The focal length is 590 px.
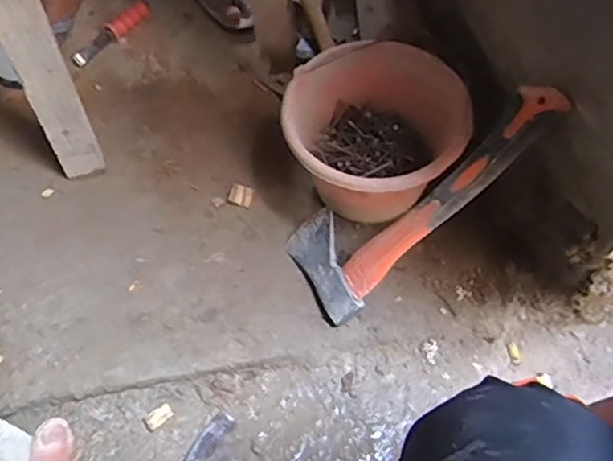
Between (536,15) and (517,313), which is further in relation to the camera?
(517,313)

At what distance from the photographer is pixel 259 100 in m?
0.971

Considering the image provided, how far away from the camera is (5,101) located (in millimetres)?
961

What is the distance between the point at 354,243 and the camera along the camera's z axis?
85.1cm

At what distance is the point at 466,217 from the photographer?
0.895 m

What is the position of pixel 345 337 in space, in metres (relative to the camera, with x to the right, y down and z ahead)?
(0.051, 0.139, 0.776)

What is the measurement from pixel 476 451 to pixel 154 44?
930 mm

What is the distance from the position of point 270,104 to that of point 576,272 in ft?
1.714

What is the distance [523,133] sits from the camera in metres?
0.606

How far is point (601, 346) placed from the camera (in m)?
0.787

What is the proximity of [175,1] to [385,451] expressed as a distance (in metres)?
0.854

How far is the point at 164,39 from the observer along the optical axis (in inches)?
41.20

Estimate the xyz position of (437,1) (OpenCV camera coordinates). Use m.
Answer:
(0.212, -0.371, 0.963)

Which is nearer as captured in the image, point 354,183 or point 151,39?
point 354,183

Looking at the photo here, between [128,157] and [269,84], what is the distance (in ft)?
0.865

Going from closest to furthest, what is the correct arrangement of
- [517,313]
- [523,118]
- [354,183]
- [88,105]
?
[523,118]
[354,183]
[517,313]
[88,105]

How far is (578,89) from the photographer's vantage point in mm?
573

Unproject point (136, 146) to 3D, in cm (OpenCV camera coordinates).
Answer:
(-26.5, -13.2, 92.5)

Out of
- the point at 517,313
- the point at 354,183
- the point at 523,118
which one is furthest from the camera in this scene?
the point at 517,313

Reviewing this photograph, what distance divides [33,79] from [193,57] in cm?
36.1

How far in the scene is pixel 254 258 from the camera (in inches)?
32.43

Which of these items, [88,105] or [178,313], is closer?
[178,313]

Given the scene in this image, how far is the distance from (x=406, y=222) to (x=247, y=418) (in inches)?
12.29
